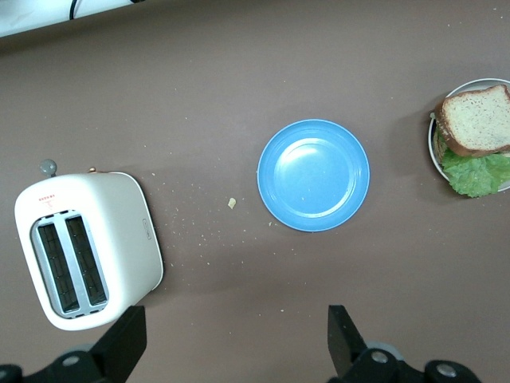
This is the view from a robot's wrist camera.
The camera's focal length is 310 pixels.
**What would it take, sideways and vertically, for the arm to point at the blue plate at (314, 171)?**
right: 0.113 m, up: 0.070 m

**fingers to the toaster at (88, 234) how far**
0.346 m

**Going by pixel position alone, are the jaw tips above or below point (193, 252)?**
below

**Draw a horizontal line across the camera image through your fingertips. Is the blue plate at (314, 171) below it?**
no

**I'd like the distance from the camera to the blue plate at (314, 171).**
0.563 m

